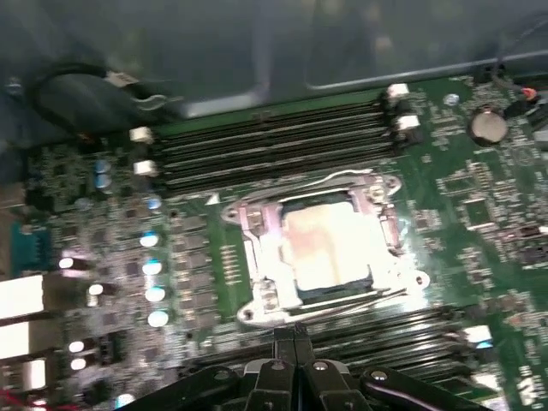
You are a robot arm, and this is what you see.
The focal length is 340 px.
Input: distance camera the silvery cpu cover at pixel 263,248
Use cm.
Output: 18.4 centimetres
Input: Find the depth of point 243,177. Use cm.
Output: 19.5 centimetres
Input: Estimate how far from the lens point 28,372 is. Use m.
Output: 0.158 metres
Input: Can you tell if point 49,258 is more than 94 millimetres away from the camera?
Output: yes
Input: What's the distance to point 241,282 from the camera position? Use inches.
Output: 7.2 inches
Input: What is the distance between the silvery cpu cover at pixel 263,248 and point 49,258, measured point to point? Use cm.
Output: 11.7 centimetres
